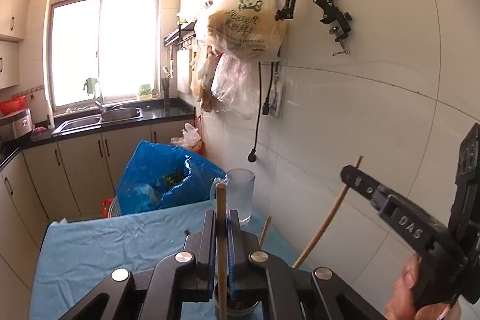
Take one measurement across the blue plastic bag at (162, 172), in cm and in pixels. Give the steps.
Real size ~ 40.8 cm
Opposite edges: (120, 180), (214, 164)
Apparent size = sqrt((214 - 120)**2 + (180 - 164)**2) = 95 px
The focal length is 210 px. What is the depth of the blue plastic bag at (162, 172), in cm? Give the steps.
Distance from the camera = focal length * real size / apparent size = 210 * 40.8 / 95 = 90.2 cm
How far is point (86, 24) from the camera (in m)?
1.313
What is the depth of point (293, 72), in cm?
54.0
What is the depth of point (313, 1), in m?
0.351
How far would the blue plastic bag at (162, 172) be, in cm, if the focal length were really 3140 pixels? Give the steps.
Distance from the camera = focal length * real size / apparent size = 3140 * 40.8 / 95 = 1348.5 cm
